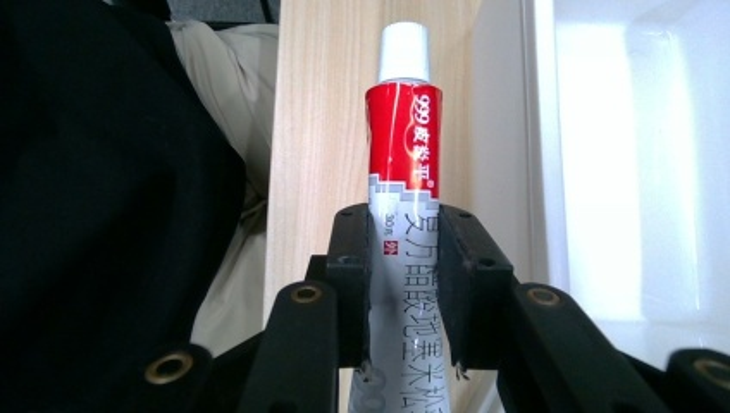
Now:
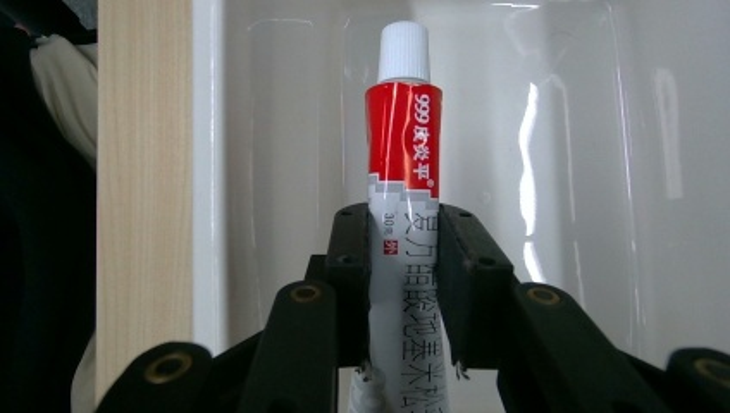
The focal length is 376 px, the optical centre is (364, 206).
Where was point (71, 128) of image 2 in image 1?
[205, 96]
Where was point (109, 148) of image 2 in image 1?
[284, 106]
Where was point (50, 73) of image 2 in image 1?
[192, 49]
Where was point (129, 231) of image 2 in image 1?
[299, 172]
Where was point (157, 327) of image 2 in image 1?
[319, 252]
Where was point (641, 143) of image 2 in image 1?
[691, 134]
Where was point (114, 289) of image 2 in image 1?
[283, 219]
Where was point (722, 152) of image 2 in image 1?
out of view
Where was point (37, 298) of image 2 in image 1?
[188, 232]
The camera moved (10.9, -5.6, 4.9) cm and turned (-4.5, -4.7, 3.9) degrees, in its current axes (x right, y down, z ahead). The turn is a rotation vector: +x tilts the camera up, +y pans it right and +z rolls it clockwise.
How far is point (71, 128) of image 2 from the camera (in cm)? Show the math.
Match in image 1: (205, 96)
Lens distortion: small
Without the rotation = (205, 96) rotated by (4.5, 4.7, -3.9) degrees = (229, 77)
Parallax in x = 229 - 71 = 158 px
Pixels from centre = 229 - 364 = -135 px
Depth = (focal length · move right - pixels from centre · move ahead) / parallax = (376 · 10.9 - (-135) · 4.9) / 158 = (4098.4 - (-661.5)) / 158 = 4759.9 / 158 = 30.1 cm
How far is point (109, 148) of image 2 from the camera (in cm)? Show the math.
Match in image 1: (284, 106)
Lens distortion: small
Without the rotation = (284, 106) rotated by (4.5, 4.7, -3.9) degrees = (307, 80)
Parallax in x = 307 - 109 = 198 px
Pixels from centre = 307 - 364 = -57 px
Depth = (focal length · move right - pixels from centre · move ahead) / parallax = (376 · 10.9 - (-57) · 4.9) / 198 = (4098.4 - (-279.3)) / 198 = 4377.7 / 198 = 22.1 cm
